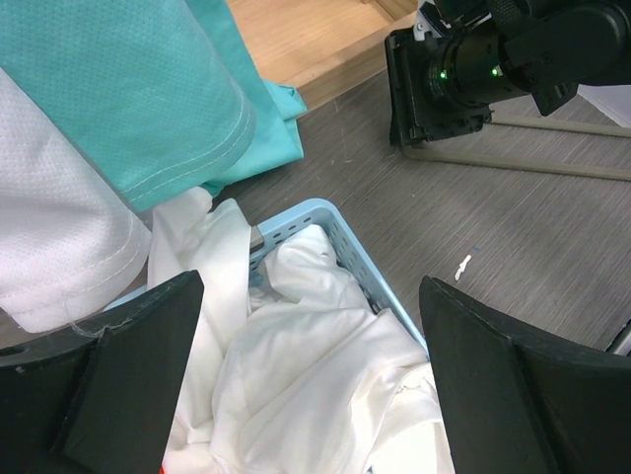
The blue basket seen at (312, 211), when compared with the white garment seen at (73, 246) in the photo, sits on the right.
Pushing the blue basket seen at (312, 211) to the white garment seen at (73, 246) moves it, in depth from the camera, closer
